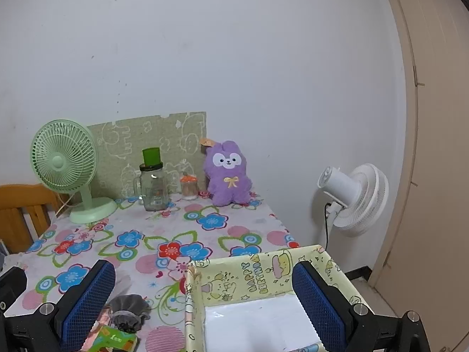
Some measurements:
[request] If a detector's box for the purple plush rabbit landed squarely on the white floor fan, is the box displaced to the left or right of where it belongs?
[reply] right
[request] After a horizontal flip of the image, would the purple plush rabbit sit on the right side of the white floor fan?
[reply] yes
